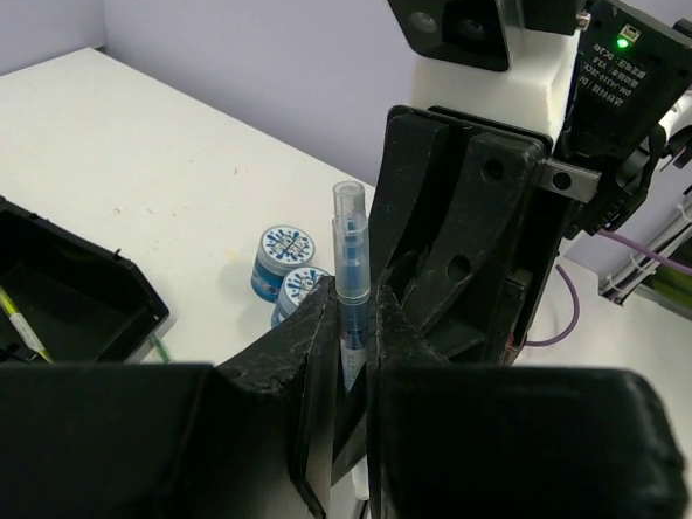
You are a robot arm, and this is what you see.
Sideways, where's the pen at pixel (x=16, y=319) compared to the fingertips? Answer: Looks like 12.9 inches left.
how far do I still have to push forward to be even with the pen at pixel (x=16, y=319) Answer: 5.1 inches more.
